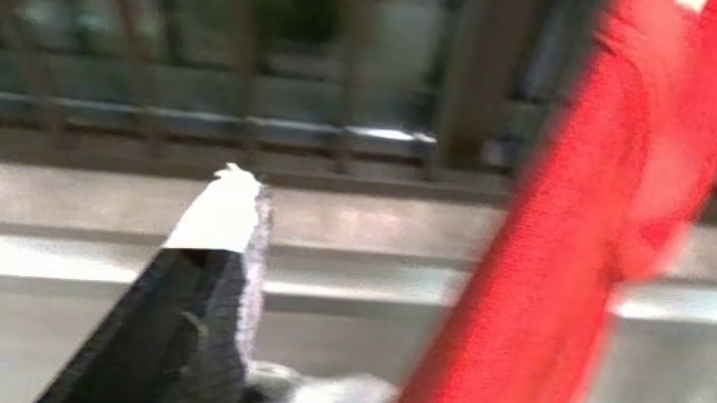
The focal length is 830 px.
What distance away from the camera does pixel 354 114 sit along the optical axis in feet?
3.618

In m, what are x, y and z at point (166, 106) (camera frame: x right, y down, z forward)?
(-0.250, -0.124, 1.146)

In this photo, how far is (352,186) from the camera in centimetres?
113.5

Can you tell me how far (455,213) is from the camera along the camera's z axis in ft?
3.650

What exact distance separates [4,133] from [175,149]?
24.8 centimetres

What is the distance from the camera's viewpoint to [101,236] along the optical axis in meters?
1.198

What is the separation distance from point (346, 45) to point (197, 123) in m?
0.250

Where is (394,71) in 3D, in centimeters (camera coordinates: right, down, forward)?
(4.6, -16.6, 107.0)

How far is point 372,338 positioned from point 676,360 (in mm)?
490

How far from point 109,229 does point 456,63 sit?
54.2 cm

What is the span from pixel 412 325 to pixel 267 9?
546 mm

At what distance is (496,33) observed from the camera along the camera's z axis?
92.9 centimetres

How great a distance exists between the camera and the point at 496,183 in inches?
45.22

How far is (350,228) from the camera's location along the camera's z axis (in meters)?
1.128

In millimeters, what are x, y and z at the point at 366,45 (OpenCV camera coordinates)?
(10, -189, 1026)

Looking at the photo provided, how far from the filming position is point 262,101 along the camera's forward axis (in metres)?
1.102

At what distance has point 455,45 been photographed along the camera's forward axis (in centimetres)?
93.2

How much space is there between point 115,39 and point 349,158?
0.320 meters
